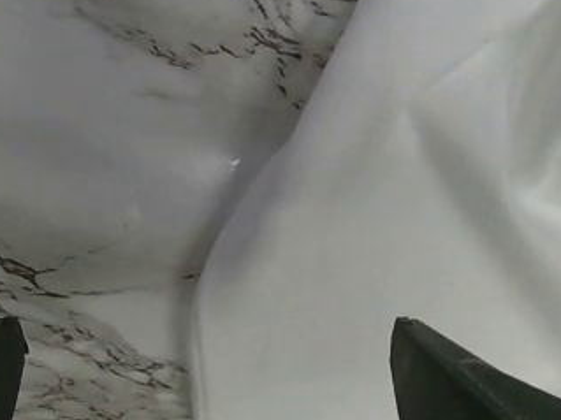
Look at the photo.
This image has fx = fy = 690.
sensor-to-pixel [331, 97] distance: 18.4 centimeters
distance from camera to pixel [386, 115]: 19.0 centimeters
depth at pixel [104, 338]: 20.0 centimeters
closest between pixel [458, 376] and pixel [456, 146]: Pixel [458, 376]
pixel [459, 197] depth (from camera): 20.8 centimeters
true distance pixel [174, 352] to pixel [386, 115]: 9.4 centimeters
